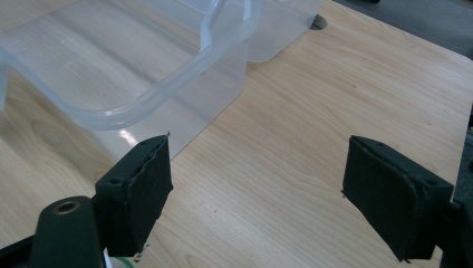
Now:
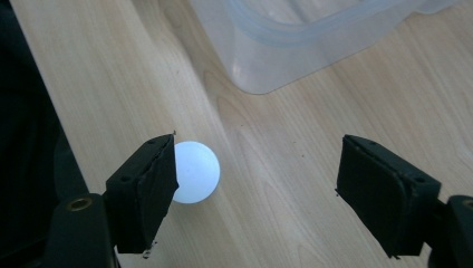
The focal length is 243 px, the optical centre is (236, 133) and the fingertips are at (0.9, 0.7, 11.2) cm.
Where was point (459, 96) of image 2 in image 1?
[320, 107]
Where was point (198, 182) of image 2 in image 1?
out of view
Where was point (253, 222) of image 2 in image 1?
out of view
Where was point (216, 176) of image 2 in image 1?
out of view
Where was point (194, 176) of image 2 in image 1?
out of view
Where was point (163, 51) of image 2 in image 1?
[47, 172]
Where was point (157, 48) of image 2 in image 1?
[40, 172]
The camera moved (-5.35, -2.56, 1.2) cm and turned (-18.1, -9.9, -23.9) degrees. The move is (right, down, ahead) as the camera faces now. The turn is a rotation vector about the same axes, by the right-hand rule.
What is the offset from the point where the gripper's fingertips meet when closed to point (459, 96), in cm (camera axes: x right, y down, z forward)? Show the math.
In image 1: (320, 107)
Lens distortion: small
Without the rotation = (320, 107) rotated by (18.1, 9.9, 23.9) degrees = (398, 74)
Disparity in x = 398 - 459 = -61 px
Pixels from centre = 398 - 236 = 162 px
Depth = (focal length * move right - pixels from centre * move ahead) / disparity = (243 * (-5.35) - 162 * 1.2) / (-61) = (-1300.05 - 194.4) / (-61) = -1494.45 / (-61) = 24.5 cm
Right of the camera ≈ 22.7 cm
Down from the camera ≈ -3.8 cm
From the fingertips = (right, down, depth) - fingertips = (22.7, -3.8, 24.5) - (0.9, 0.7, 11.2) = (21.8, -4.5, 13.3) cm
Between the fingers? no
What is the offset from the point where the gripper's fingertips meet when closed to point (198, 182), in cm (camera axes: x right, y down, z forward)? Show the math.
In image 1: out of view, so can't triangulate
Depth by eye ≈ 15.6 cm
Right of the camera = (x - centre x) * depth / focal length = (198 - 236) * 15.6 / 243 = -2.4 cm
Down from the camera = (y - centre y) * depth / focal length = (182 - 133) * 15.6 / 243 = 3.1 cm
From the fingertips = (right, down, depth) - fingertips = (-2.4, 3.1, 15.6) - (0.9, 0.7, 11.2) = (-3.3, 2.4, 4.4) cm
Between the fingers? no
